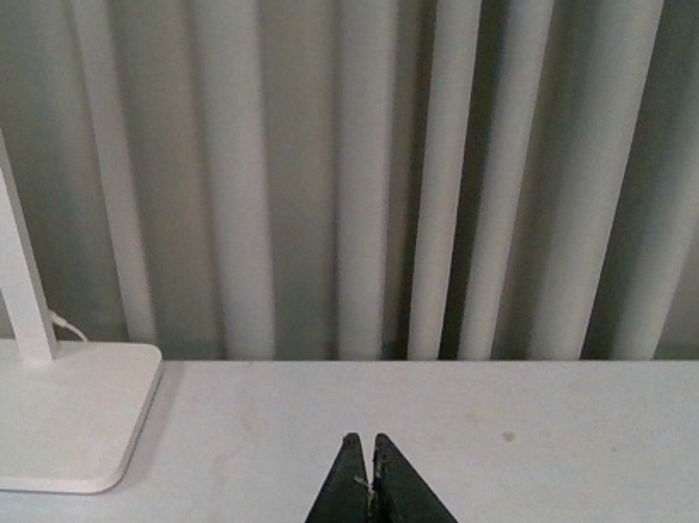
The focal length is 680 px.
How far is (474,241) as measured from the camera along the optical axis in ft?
1.954

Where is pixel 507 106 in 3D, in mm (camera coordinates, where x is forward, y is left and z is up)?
(520, -116, 114)

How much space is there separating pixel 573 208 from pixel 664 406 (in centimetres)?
17.4

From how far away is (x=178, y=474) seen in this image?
0.471 meters

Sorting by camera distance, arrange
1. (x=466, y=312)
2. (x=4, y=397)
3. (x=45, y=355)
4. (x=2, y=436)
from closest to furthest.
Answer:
1. (x=2, y=436)
2. (x=4, y=397)
3. (x=45, y=355)
4. (x=466, y=312)

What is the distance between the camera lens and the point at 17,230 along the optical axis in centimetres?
48.5

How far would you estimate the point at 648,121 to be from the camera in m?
0.550

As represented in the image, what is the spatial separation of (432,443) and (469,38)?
0.966 feet

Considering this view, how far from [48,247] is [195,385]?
0.624ft

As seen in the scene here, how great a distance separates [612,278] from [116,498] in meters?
0.448

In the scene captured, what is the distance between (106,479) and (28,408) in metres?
0.106

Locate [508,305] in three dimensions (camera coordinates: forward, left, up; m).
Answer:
(0.632, -0.144, -0.041)

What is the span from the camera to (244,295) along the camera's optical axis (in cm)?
60.4

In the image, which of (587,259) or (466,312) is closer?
(587,259)

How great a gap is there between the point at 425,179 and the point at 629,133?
15.2 centimetres

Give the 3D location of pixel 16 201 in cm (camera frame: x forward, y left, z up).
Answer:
(48.1, 24.4, 4.4)

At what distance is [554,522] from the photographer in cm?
44.8

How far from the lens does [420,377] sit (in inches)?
22.90

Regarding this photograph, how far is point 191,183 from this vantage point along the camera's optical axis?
22.78 inches

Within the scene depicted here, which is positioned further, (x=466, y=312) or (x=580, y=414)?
(x=466, y=312)

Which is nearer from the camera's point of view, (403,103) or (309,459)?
(309,459)

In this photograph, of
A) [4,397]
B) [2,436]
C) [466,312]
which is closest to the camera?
[2,436]

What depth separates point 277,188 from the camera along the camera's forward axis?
577mm
